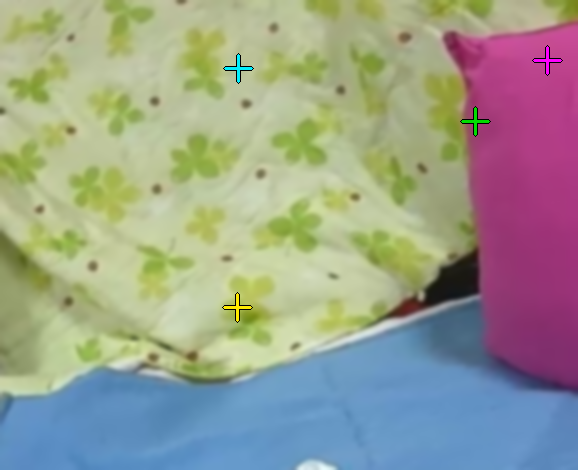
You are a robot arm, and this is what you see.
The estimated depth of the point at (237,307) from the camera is 0.930 meters.
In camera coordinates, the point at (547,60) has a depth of 0.461 meters.
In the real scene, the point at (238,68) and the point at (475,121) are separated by 0.623 meters, point to point.
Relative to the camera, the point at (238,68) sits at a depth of 1.059 meters.
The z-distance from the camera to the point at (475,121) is 0.546 meters.
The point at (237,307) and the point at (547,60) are 0.641 meters apart.
